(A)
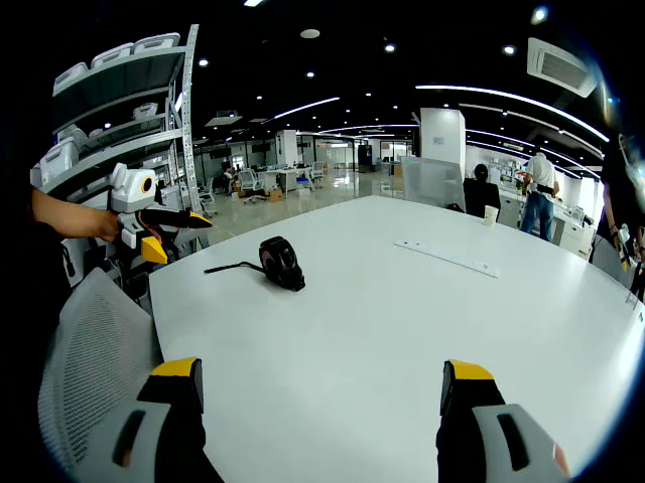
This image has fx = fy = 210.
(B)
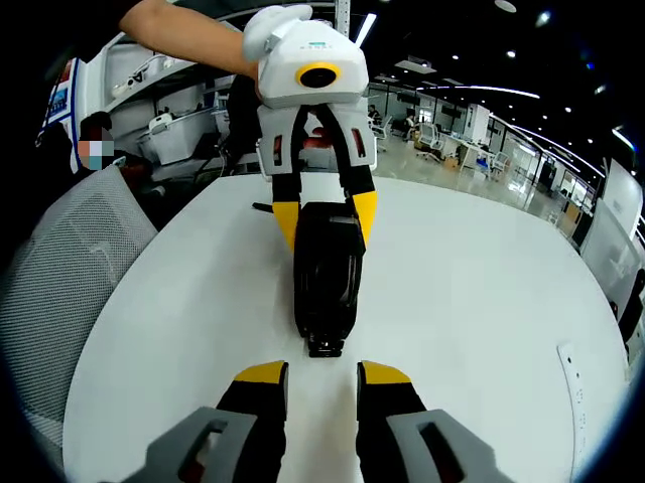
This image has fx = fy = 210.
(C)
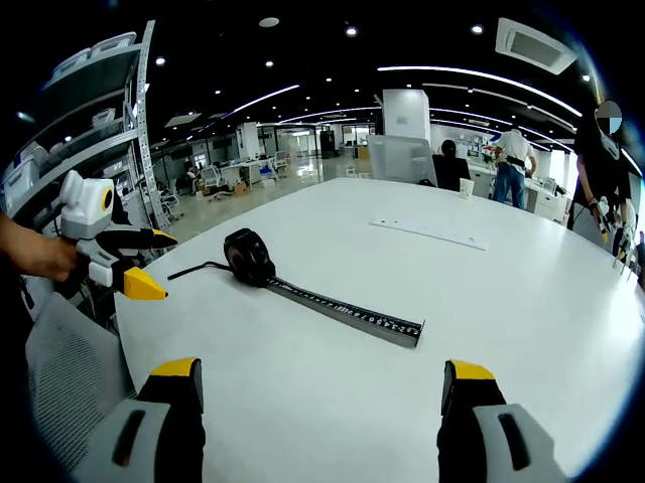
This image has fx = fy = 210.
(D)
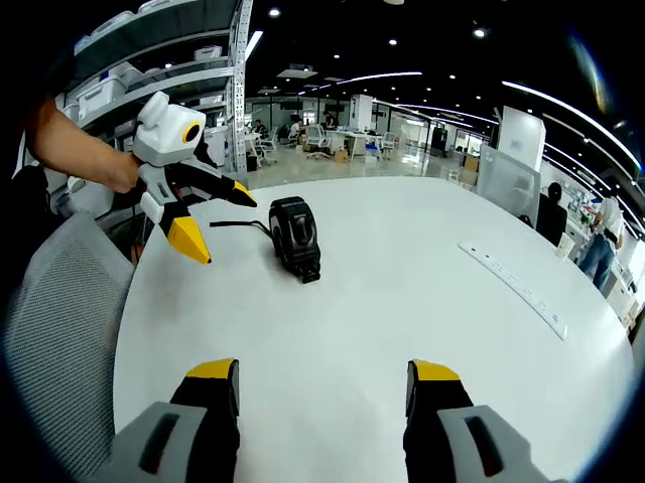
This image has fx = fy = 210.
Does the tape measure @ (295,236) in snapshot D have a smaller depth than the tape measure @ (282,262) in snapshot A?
yes
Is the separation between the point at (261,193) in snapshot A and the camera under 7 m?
yes
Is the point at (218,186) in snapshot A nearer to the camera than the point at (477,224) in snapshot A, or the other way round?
the point at (477,224) in snapshot A
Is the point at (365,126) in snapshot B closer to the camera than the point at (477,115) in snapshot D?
yes
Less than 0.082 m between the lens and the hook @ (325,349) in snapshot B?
no
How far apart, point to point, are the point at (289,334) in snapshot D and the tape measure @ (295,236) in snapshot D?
0.11 m
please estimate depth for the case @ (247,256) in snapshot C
0.31 m
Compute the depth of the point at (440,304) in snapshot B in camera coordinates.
0.19 m
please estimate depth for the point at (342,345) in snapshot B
0.15 m
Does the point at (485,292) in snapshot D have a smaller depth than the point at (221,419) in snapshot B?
no
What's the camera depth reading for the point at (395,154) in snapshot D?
4.08 m
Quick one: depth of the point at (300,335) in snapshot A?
0.27 m
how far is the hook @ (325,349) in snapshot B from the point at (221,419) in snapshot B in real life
0.10 m
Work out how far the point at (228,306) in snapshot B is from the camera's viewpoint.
0.18 m
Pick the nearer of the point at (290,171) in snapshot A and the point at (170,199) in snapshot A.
the point at (170,199) in snapshot A
